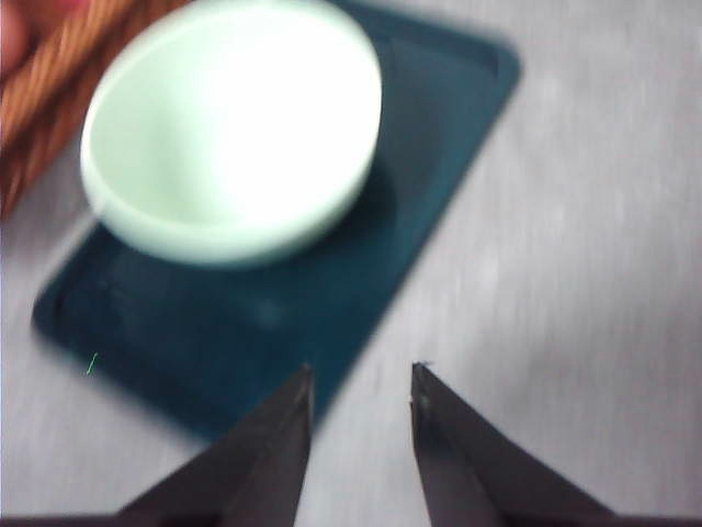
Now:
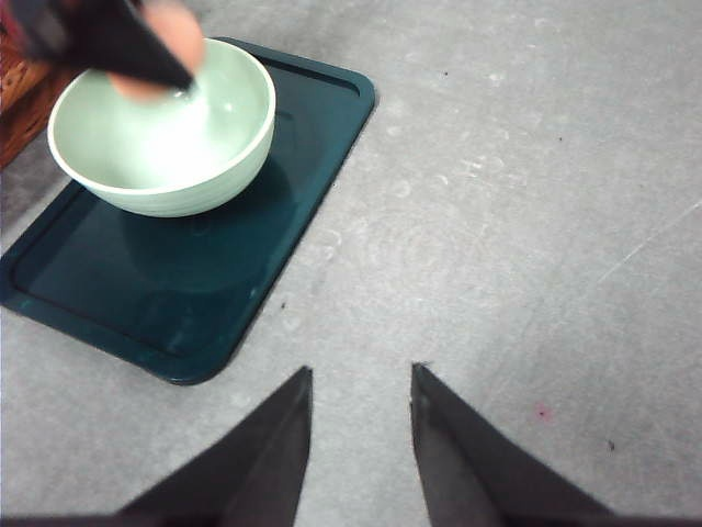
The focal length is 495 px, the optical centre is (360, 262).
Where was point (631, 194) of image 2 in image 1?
out of view
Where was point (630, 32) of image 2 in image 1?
out of view
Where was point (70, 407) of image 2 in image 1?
[120, 492]
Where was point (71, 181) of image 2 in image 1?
hidden
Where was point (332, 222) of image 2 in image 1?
[447, 256]
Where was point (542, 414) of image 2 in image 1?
out of view
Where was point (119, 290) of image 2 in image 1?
[177, 339]
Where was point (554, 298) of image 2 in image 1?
out of view
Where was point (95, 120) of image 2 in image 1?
[147, 111]
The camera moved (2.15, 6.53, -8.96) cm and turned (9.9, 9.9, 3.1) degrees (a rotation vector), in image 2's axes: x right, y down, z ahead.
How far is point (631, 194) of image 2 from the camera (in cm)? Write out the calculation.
Same point in image 1: out of view, so can't triangulate
Estimated depth ≈ 34.3 cm
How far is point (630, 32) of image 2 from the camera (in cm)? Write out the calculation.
Same point in image 1: out of view, so can't triangulate
Estimated depth ≈ 43.4 cm
